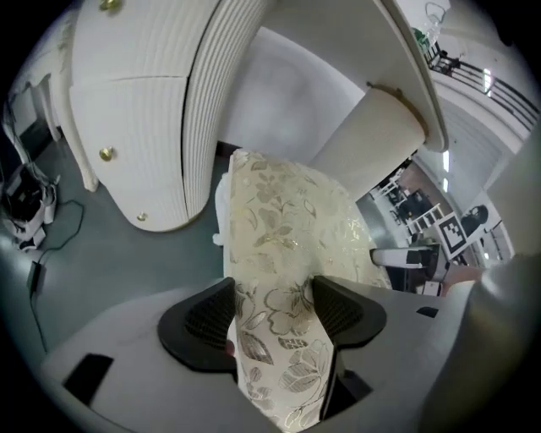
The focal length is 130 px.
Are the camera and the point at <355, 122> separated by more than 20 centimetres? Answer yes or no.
Yes.

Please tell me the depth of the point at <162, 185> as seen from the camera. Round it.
Approx. 25 centimetres.

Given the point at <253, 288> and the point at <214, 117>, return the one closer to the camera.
The point at <253, 288>.

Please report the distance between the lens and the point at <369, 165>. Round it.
Approx. 38 centimetres.

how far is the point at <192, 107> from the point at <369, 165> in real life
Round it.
Approx. 54 centimetres.

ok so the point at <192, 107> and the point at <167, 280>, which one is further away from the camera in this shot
The point at <167, 280>.

